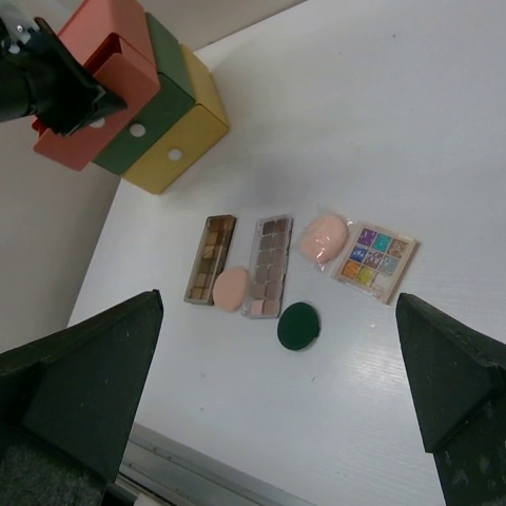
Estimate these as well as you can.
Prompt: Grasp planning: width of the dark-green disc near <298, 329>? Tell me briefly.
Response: In reality, the dark-green disc near <298, 329> is 0.052 m wide.

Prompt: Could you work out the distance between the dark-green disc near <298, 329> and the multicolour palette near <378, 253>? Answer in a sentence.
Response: The segment joining the dark-green disc near <298, 329> and the multicolour palette near <378, 253> has a length of 0.117 m.

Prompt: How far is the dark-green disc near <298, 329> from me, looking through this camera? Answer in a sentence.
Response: The camera is separated from the dark-green disc near <298, 329> by 0.442 m.

